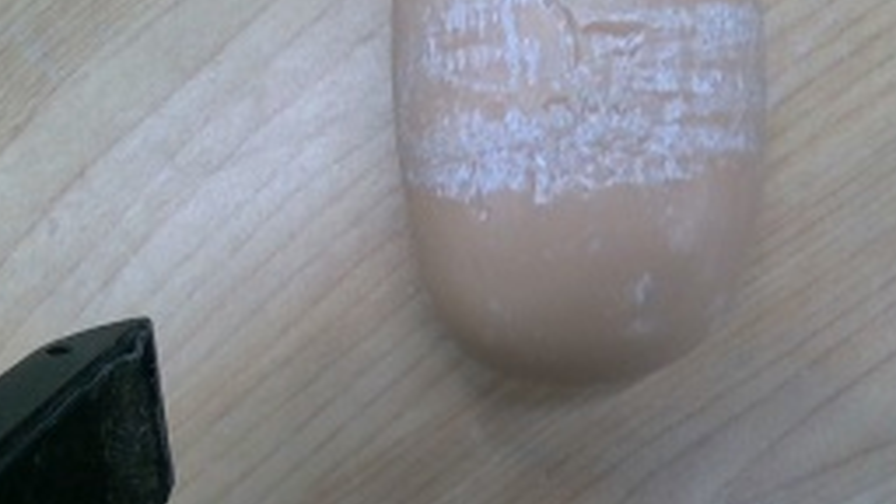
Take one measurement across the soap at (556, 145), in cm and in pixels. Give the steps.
Real span ≈ 5.5 cm
Endpoints: (397, 145), (757, 145)
Apparent span = 757 - 397 = 360 px
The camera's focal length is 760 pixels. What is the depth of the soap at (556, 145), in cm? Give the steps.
Depth = focal length · real span / apparent span = 760 · 5.5 / 360 = 11.6 cm
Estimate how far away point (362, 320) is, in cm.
14.4
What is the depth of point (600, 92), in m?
0.11
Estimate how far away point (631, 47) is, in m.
0.11
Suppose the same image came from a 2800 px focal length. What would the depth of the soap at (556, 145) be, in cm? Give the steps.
Depth = focal length · real span / apparent span = 2800 · 5.5 / 360 = 42.8 cm
